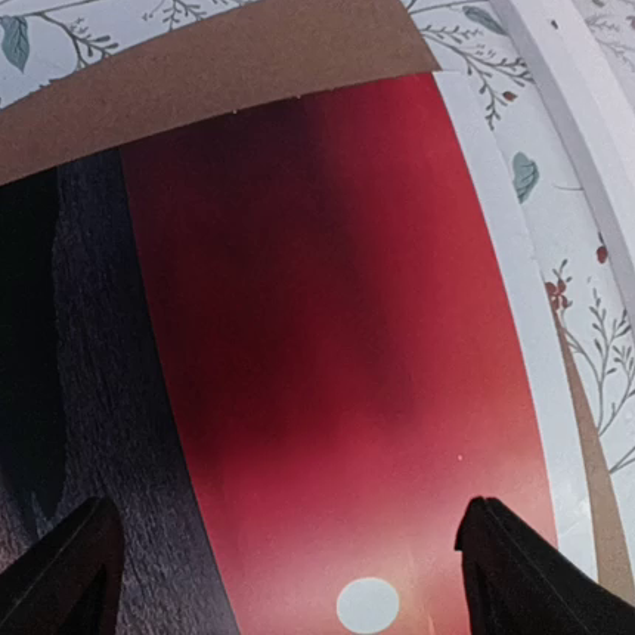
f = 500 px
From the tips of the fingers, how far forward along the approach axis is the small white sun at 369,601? roughly 3.1 centimetres
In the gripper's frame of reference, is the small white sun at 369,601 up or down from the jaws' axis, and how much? down by 9.5 centimetres
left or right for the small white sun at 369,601 right
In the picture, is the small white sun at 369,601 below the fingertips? yes
